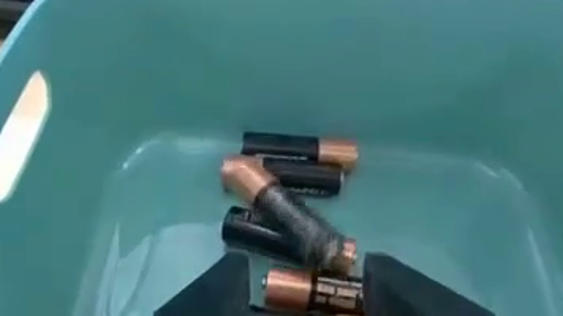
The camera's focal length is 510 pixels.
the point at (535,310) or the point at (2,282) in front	the point at (2,282)
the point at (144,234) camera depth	191 mm
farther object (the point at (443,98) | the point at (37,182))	the point at (443,98)
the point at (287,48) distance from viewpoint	209 mm
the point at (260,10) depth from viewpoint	198 mm
